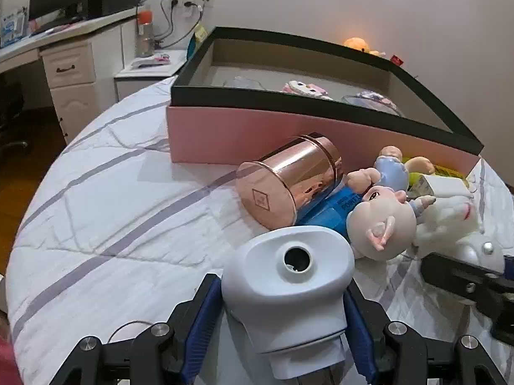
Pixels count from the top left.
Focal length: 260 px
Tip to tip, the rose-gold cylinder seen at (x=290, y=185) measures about 6 cm.
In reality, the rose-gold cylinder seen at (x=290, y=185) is 4 cm wide.
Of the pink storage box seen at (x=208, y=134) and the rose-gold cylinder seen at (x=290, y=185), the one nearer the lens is the rose-gold cylinder.
